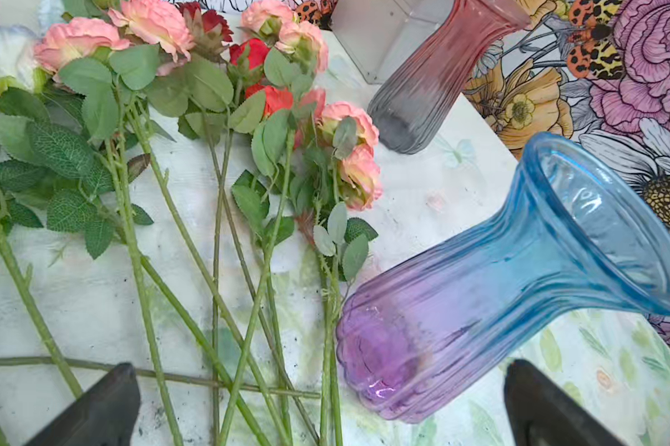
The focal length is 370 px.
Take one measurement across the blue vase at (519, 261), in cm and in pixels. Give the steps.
Actual size ≈ 22.0 cm
Edge pixels: (337, 335), (650, 208)
Size in the image = √((650 − 337)² + (335 − 208)²) = 338 px
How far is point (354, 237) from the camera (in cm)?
35.5
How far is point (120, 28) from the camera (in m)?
0.336
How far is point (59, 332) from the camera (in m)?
0.242
